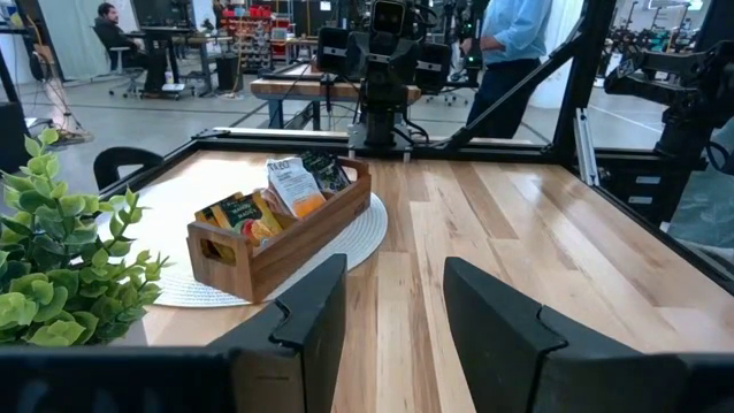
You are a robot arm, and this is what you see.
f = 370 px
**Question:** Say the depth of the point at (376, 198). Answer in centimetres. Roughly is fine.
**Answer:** Approx. 55 cm

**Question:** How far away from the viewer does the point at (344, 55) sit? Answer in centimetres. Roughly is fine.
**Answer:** Approx. 55 cm

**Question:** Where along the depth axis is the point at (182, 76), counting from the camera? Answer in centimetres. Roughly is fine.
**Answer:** Approx. 441 cm

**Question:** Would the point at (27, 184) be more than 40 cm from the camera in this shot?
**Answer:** No

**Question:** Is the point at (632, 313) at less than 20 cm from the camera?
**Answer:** No

